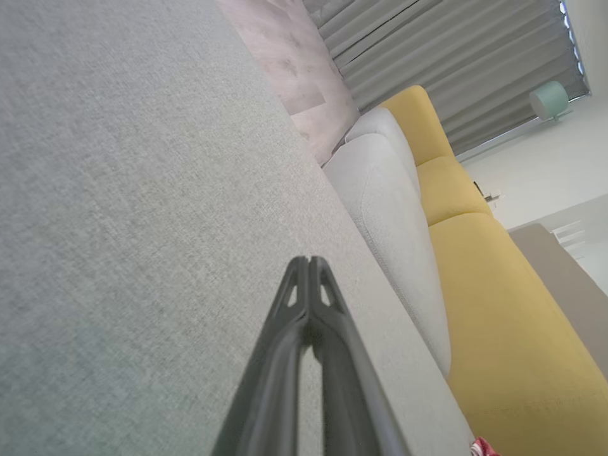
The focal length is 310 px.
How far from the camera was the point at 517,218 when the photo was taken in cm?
185.1

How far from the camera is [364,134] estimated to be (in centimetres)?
154.1

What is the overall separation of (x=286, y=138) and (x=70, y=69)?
0.219 m

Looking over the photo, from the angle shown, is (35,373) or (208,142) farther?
(208,142)

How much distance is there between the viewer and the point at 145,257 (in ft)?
0.475

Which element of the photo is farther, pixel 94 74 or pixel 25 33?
pixel 94 74

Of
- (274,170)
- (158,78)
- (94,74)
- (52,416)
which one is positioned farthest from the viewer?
(274,170)

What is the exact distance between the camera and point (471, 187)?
190.4cm

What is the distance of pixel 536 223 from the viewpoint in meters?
1.741

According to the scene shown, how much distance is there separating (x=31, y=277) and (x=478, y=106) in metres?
3.896

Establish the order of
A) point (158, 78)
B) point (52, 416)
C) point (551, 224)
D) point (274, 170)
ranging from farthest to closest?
point (551, 224)
point (274, 170)
point (158, 78)
point (52, 416)

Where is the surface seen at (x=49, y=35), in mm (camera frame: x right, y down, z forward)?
(-128, -97, 153)

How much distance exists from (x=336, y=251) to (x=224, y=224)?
150 millimetres

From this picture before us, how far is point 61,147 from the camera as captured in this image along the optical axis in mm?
134

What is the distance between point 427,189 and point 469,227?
0.703 metres

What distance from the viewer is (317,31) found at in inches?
126.65

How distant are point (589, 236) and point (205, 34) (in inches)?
87.28

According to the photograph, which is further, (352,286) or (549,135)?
(549,135)

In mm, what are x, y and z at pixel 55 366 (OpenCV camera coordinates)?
(-87, 48, 103)

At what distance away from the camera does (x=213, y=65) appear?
10.91 inches

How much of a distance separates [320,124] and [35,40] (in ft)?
6.154

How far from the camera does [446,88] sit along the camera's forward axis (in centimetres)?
324.1

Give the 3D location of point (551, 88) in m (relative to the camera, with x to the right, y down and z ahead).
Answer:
(2.138, -1.209, 2.607)
